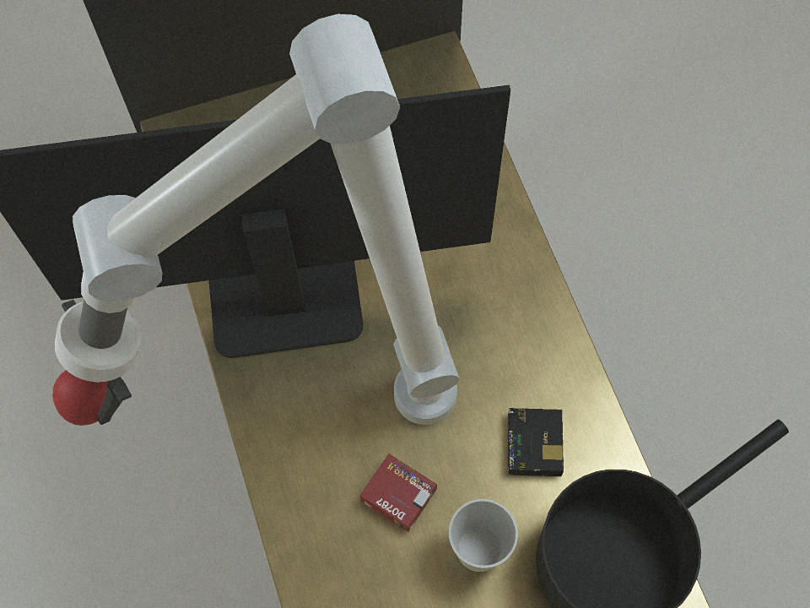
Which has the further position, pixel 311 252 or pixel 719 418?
pixel 719 418

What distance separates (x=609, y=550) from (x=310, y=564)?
0.41 m

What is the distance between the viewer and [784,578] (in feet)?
7.71

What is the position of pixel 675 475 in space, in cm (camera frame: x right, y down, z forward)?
(57.6, 36.4, 243.9)

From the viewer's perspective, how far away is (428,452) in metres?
1.61

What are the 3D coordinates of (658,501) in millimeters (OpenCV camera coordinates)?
(337, 262, 1522)

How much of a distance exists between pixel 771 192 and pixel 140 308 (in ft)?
4.92

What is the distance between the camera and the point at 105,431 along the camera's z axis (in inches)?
97.96

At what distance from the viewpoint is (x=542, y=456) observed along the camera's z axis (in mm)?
1583

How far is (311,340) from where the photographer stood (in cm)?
167.3

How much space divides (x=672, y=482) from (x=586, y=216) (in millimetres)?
655

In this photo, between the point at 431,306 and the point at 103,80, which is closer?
the point at 431,306

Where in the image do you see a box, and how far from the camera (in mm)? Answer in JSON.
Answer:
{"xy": [535, 442], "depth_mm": 1591}

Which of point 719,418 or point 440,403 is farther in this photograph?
point 719,418

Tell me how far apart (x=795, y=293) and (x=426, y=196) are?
1.42m

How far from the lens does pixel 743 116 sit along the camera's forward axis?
280.2 centimetres

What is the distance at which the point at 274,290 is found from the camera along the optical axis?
1.61 meters

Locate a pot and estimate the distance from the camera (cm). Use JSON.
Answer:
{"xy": [629, 535], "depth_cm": 156.0}

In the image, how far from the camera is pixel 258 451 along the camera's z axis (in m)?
1.62
